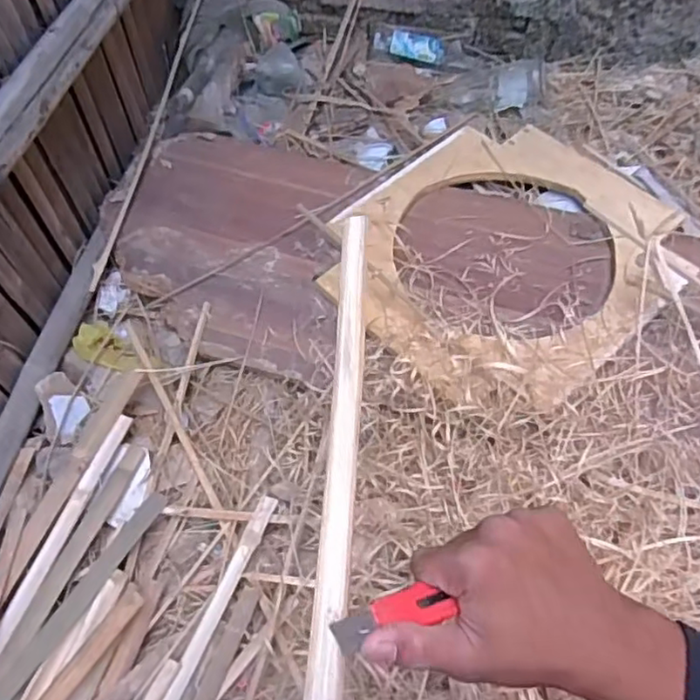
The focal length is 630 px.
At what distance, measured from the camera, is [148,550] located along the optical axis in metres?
0.78

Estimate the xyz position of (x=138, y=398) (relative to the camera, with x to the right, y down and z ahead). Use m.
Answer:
(-0.311, 0.073, 0.890)

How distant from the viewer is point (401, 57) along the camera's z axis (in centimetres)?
126.3

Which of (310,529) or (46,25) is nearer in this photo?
(310,529)

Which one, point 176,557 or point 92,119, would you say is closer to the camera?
point 176,557

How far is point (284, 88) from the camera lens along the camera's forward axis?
1.22m

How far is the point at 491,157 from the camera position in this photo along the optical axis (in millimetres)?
1062

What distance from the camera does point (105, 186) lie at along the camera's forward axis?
41.87 inches

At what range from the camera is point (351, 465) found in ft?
1.12

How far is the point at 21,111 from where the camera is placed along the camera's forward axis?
763mm

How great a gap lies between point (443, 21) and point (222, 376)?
838mm

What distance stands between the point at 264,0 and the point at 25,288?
0.76 metres

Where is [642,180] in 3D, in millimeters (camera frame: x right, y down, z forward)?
(466, -268, 1059)

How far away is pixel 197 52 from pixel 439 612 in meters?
1.18

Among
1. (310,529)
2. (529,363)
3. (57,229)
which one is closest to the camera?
(310,529)

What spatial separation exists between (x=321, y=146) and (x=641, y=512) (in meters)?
0.81

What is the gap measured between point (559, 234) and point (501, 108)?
0.34 metres

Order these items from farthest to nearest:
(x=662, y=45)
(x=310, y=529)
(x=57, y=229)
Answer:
(x=662, y=45)
(x=57, y=229)
(x=310, y=529)

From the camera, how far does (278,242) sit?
1014 mm

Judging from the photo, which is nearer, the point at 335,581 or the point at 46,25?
the point at 335,581

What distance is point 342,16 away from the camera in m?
1.28

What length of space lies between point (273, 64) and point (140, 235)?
0.46 metres

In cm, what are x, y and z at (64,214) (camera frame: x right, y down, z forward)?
(-44.8, -21.0, 96.3)
